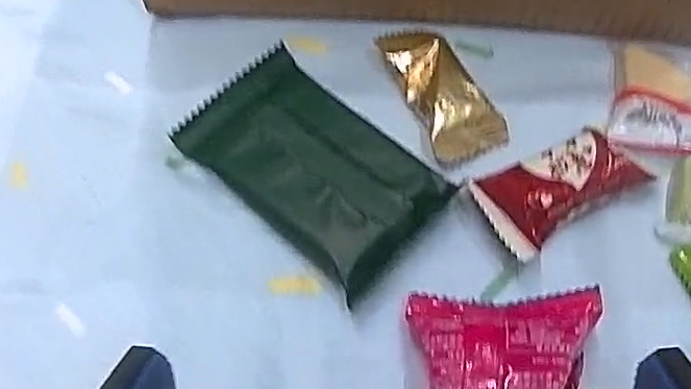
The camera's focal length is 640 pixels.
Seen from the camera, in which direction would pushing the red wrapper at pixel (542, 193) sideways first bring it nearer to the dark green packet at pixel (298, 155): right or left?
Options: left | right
left
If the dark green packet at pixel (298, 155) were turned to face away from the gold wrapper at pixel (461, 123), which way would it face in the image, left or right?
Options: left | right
left
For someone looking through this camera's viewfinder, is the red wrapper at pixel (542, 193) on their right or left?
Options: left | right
right
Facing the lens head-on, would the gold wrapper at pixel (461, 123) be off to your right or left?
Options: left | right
left
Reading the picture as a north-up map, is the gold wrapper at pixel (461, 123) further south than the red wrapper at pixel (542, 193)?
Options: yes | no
no
